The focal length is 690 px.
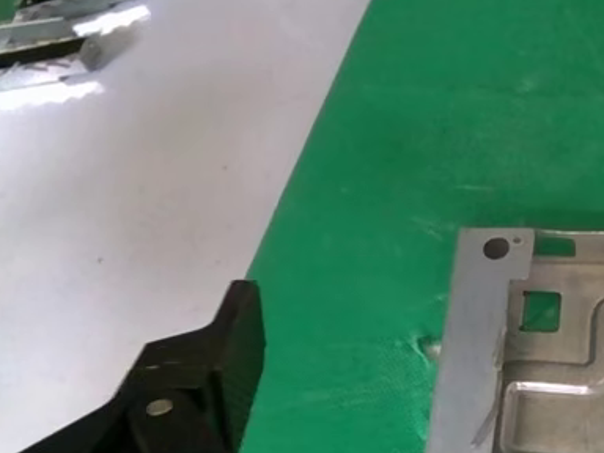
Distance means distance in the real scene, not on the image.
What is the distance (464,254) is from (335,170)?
0.247 ft

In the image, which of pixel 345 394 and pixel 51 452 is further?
pixel 345 394

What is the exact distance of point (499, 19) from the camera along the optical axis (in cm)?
29.7

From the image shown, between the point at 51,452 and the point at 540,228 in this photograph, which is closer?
the point at 51,452

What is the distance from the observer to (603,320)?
20.6cm

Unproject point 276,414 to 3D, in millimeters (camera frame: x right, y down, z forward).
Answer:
(-8, 65, 236)

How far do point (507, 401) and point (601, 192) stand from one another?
8.4 centimetres

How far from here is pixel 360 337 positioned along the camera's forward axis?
23.9 cm

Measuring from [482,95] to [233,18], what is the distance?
331 mm

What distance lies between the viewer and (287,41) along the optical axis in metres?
0.518

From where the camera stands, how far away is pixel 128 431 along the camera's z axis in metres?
0.118

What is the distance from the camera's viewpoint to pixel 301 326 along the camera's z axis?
251mm

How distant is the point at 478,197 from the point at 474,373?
0.073m

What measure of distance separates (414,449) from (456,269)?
61 mm

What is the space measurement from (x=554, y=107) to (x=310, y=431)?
0.503 ft

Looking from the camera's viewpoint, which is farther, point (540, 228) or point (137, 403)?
point (540, 228)

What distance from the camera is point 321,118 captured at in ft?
0.998

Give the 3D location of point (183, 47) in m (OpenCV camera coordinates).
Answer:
(-0.089, -0.138, 0.556)

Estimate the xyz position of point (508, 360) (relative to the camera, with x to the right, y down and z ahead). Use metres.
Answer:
(0.067, 0.043, 0.212)

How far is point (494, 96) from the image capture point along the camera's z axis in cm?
27.4

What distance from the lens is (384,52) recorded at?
0.312 m
